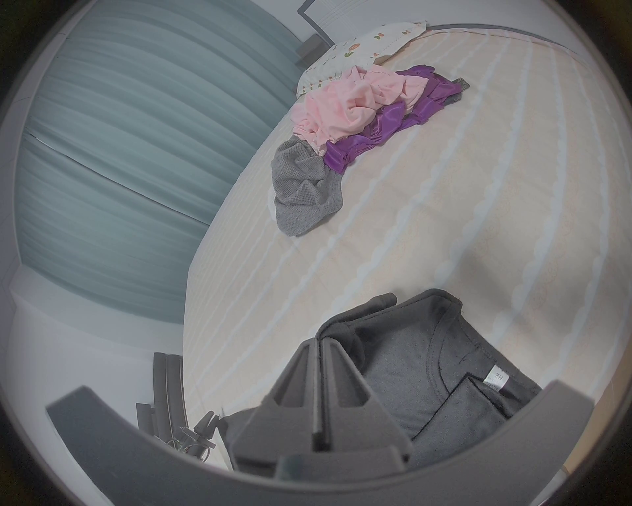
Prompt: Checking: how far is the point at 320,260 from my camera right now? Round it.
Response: 27 cm

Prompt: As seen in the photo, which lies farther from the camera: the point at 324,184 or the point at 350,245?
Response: the point at 324,184

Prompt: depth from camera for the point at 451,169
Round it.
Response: 17 cm

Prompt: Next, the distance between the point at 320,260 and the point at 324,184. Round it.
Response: 14 cm

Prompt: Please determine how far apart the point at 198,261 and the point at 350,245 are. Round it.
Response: 110 cm

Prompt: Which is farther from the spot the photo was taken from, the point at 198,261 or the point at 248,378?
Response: the point at 198,261

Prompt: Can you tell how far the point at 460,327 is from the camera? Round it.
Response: 12 cm

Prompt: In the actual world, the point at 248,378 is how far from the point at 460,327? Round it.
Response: 38 cm

